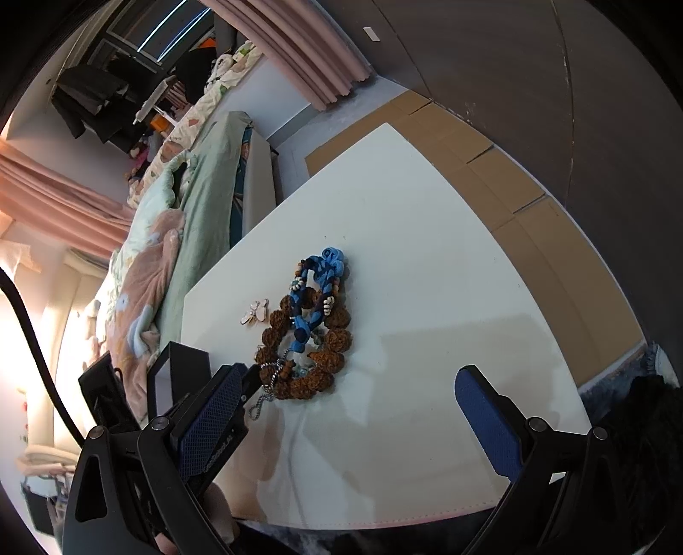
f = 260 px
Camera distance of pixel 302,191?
31.1 cm
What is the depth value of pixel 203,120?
120.6 cm
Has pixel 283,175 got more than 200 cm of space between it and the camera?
nope
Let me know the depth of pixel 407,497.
12.5 cm
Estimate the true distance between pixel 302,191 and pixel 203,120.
155.8 cm
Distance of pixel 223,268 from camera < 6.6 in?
nope
